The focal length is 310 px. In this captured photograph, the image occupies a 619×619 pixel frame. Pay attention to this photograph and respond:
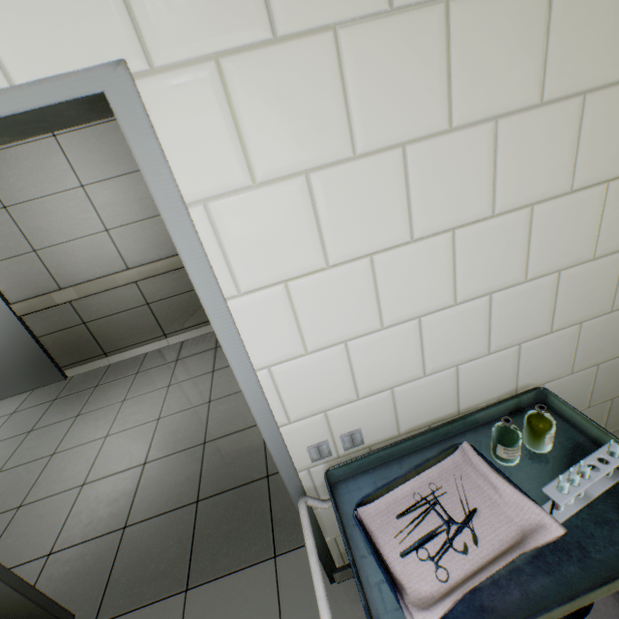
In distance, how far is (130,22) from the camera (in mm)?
570

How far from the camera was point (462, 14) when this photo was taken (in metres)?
0.67

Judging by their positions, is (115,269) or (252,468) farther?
(115,269)

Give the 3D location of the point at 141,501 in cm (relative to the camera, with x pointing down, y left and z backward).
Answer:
(138, 121, -223)

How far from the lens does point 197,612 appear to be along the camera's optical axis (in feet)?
5.19

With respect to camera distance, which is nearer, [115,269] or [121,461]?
[121,461]

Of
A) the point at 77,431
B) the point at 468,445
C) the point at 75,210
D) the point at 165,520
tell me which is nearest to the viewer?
the point at 468,445

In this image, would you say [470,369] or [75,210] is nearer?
[470,369]

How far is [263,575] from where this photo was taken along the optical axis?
1.65 meters

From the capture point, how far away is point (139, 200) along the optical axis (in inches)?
137

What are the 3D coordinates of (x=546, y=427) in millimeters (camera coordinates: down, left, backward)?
(378, -764, -996)

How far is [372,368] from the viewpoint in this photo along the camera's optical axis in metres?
1.03

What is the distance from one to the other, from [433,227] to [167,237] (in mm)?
3562

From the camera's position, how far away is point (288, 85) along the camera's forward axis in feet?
2.16

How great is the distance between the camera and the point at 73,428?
3.16 m

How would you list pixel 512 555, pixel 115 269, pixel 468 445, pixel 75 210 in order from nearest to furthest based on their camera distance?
pixel 512 555 → pixel 468 445 → pixel 75 210 → pixel 115 269

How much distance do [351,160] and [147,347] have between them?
4266 millimetres

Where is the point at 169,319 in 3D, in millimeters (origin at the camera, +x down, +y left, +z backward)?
(136, 1870, -4141)

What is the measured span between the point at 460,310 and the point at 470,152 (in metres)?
0.47

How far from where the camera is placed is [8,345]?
3777mm

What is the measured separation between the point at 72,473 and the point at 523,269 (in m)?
3.50

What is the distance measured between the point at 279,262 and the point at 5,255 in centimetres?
426

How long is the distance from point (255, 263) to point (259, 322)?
173 millimetres
